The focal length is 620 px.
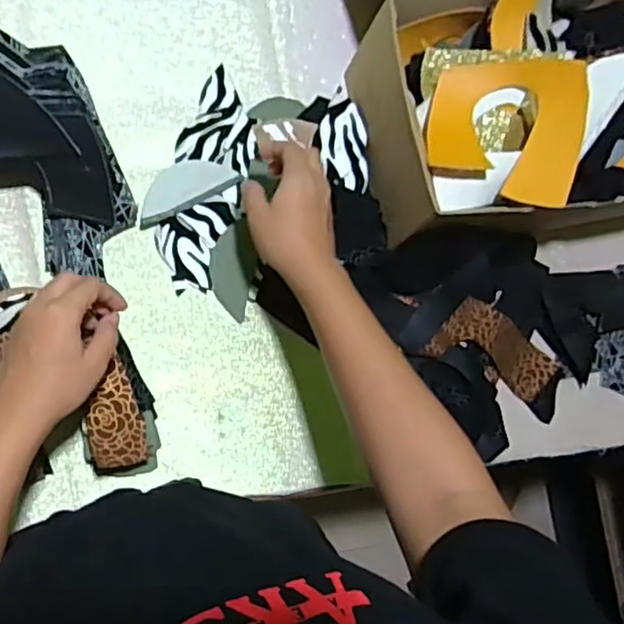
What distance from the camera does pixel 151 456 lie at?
53.6cm

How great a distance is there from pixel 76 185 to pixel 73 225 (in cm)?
3.6

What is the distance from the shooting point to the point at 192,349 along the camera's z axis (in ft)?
1.899

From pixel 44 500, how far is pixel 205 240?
0.280 meters

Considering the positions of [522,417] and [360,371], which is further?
[522,417]

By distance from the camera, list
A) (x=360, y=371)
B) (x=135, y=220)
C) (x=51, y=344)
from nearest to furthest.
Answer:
(x=51, y=344), (x=360, y=371), (x=135, y=220)

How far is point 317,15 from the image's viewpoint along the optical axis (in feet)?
2.276

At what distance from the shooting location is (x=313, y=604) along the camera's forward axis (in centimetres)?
22.1

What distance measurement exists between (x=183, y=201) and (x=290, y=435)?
0.241 metres

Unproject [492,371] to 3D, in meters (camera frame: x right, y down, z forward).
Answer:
(0.175, 0.064, 0.650)

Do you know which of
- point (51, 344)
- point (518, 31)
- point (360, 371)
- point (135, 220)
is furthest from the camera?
point (518, 31)

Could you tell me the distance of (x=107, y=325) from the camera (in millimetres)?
445

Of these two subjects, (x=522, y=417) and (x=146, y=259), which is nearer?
(x=146, y=259)

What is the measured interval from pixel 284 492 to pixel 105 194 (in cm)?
31.2

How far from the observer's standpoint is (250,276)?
593 mm

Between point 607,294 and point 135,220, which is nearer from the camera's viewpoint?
point 135,220

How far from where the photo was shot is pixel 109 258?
57.4cm

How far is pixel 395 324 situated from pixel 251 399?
6.22 inches

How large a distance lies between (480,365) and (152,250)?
0.339 m

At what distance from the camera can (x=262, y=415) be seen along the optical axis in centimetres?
58.2

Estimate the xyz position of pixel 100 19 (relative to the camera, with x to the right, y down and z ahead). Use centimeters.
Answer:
(-20.5, -27.3, 62.3)

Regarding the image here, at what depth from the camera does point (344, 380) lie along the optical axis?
451mm

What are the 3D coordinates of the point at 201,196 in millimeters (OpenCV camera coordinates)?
(-107, -105, 602)
